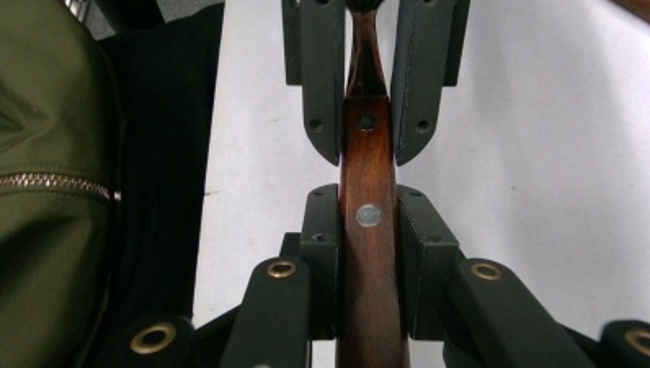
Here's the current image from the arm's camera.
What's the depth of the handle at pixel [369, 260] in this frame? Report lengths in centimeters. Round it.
7cm.
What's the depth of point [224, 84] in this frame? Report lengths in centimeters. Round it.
18cm.
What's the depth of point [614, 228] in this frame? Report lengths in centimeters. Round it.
13cm.
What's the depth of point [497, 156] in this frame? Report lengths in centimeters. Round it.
15cm.
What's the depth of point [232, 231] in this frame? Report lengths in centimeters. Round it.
15cm.
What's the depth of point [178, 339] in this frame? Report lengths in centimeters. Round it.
4cm.
